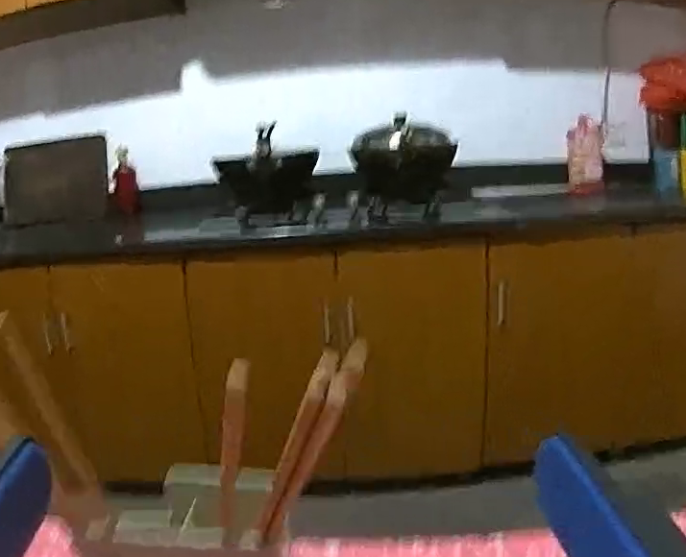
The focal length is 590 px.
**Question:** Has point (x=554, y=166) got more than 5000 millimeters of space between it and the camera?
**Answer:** no

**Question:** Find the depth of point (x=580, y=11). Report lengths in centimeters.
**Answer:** 185.7 centimeters

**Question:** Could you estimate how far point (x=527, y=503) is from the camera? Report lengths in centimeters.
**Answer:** 150.1 centimeters

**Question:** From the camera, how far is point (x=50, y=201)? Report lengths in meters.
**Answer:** 1.909 meters

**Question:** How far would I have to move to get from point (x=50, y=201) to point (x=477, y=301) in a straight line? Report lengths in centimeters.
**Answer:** 148.3 centimeters

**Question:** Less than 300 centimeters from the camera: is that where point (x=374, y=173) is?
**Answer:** yes

